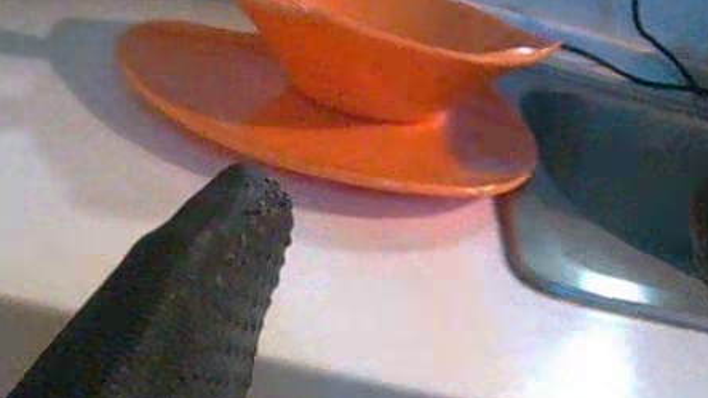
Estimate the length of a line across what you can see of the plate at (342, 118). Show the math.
Actual size ≈ 21.5 cm
Endpoints: (122, 67), (535, 163)
Apparent size = √((535 − 122)² + (163 − 67)²) = 424 px
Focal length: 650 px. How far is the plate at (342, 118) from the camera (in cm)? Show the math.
Depth = focal length × actual size ÷ apparent size = 650 × 21.5 ÷ 424 = 33.0 cm
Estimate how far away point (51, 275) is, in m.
0.202
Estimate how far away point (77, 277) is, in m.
0.204
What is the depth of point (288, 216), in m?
0.102
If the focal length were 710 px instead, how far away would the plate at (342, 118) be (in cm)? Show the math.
Depth = focal length × actual size ÷ apparent size = 710 × 21.5 ÷ 424 = 36.0 cm
